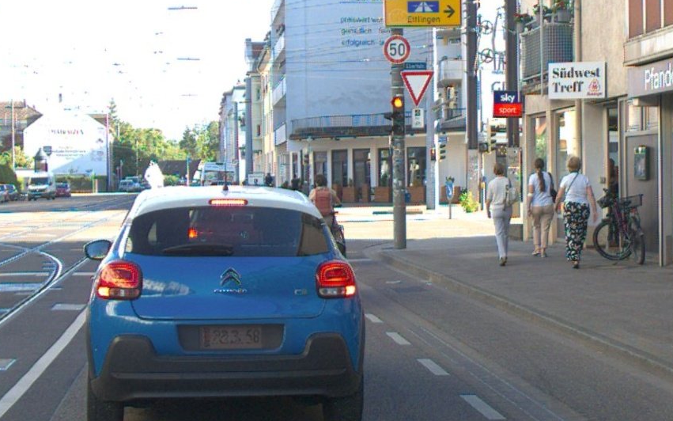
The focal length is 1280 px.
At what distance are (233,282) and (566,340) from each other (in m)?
5.58

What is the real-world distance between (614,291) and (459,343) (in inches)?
143

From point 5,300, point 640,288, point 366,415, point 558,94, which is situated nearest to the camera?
point 366,415

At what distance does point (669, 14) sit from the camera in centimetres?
1749

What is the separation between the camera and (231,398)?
25.1ft

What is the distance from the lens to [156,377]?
24.1 feet

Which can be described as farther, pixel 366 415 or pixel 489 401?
pixel 489 401

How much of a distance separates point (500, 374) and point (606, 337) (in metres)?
1.49

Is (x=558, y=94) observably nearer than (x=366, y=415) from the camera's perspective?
No

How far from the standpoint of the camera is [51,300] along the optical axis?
666 inches

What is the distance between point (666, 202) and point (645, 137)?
5.26ft

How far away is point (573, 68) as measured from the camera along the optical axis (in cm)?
2212

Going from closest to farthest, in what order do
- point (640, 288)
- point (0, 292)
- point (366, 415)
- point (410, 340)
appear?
point (366, 415), point (410, 340), point (640, 288), point (0, 292)

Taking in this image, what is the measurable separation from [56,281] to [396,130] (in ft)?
167

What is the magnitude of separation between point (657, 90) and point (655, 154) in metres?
2.18

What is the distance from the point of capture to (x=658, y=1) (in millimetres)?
17794

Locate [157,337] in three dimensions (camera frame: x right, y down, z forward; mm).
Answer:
(-1016, 687, 7333)

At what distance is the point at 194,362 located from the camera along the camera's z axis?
24.1 feet

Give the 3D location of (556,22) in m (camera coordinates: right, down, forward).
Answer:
(4.08, -3.32, 23.46)

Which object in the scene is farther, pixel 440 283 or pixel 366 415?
pixel 440 283

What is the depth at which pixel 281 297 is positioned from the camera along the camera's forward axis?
294 inches

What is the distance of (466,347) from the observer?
39.8 ft

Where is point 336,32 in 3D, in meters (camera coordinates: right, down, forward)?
(0.02, -10.42, 78.21)
